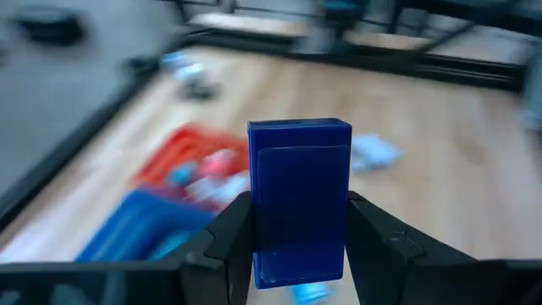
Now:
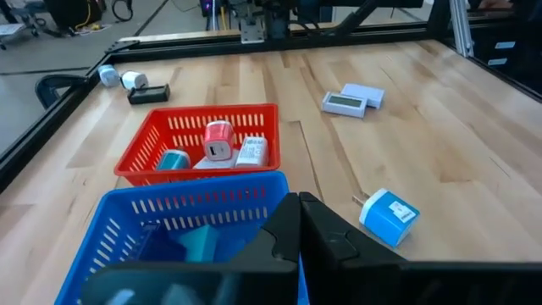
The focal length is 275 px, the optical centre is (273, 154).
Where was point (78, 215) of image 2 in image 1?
[115, 193]
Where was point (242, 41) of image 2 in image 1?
[303, 49]
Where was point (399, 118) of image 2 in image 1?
[398, 188]
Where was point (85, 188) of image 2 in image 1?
[126, 171]
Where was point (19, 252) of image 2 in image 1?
[78, 208]
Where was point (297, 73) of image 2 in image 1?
[336, 100]
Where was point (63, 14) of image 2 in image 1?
out of view
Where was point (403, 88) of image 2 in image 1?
[428, 153]
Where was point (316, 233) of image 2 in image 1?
on the gripper
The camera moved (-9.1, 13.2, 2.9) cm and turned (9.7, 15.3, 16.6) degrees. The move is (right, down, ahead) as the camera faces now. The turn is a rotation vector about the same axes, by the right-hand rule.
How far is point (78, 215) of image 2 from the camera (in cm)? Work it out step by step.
Same point in image 1: (115, 193)
Lens distortion: small
Corrected for the turn = (115, 193) rotated by (-9.7, -15.3, -16.6) degrees = (15, 327)
Disparity in y = 327 - 215 = 112 px
Pixels from centre = 327 - 154 = 173 px
Depth = (focal length · move down - pixels from centre · move ahead) / disparity = (275 · 13.2 - 173 · 2.9) / 112 = (3630 - 501.7) / 112 = 3128.3 / 112 = 27.9 cm
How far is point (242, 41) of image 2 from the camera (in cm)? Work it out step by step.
Same point in image 1: (303, 49)
Lens distortion: small
Corrected for the turn = (303, 49) rotated by (-9.7, -15.3, -16.6) degrees = (206, 104)
Disparity in y = 104 - 41 = 63 px
Pixels from centre = 104 - 154 = -50 px
Depth = (focal length · move down - pixels from centre · move ahead) / disparity = (275 · 13.2 - (-50) · 2.9) / 63 = (3630 - (-145)) / 63 = 3775 / 63 = 59.9 cm
